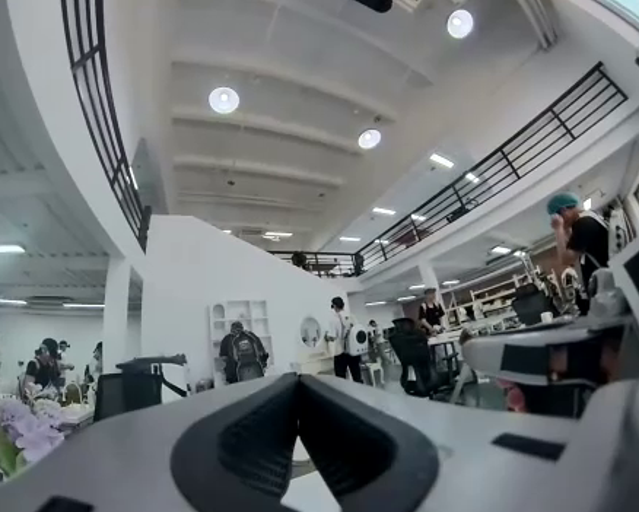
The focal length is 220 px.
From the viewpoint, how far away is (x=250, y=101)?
4786 millimetres

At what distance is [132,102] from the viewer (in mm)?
2501

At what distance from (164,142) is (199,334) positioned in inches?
178.34

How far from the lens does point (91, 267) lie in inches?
97.16

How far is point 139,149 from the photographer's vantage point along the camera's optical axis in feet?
13.21

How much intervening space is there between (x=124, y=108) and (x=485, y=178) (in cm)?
796.9

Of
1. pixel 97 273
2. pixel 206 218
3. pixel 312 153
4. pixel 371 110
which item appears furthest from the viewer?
pixel 206 218

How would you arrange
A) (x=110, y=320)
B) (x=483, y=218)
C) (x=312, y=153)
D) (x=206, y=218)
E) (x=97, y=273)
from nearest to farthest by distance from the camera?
(x=110, y=320)
(x=97, y=273)
(x=483, y=218)
(x=312, y=153)
(x=206, y=218)

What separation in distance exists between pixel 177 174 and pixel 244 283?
480.0 cm

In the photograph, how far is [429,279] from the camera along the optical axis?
5.35m

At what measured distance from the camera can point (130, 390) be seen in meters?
1.08

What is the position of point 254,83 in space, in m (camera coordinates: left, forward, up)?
(1.463, 4.393, 4.173)

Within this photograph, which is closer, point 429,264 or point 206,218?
point 429,264

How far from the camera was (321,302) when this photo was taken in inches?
191.96

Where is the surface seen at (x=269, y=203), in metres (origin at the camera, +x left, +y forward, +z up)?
(1.926, 8.251, 2.053)

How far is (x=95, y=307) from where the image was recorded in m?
3.81

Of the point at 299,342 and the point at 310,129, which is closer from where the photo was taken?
the point at 299,342

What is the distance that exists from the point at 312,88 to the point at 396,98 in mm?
2356

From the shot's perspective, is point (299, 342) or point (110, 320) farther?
point (299, 342)

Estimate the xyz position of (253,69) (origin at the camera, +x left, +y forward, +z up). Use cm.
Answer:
(134.6, 385.7, 411.4)

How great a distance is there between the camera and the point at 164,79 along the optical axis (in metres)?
3.21

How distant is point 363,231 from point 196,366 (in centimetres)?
900.4

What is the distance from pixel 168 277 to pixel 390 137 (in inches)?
283.75
